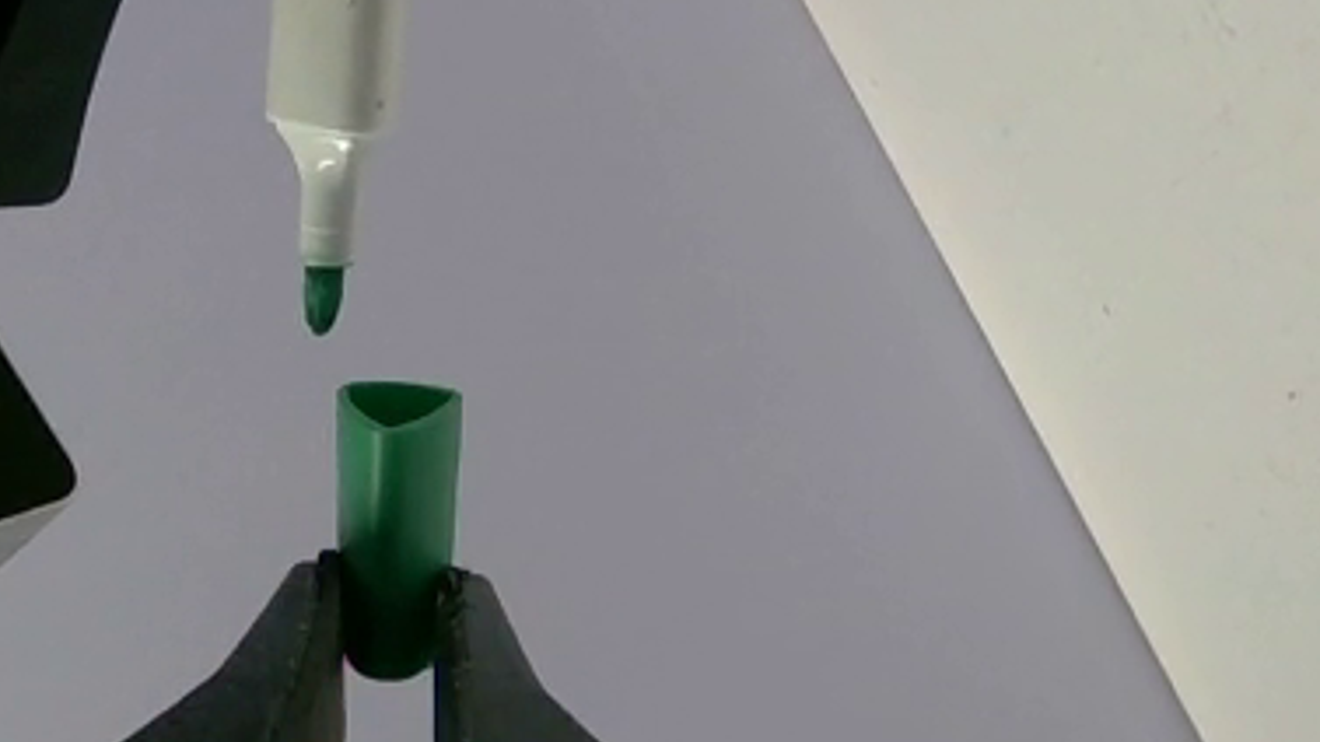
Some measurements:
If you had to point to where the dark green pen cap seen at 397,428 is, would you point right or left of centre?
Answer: left
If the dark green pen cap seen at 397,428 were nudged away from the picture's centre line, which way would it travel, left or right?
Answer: left
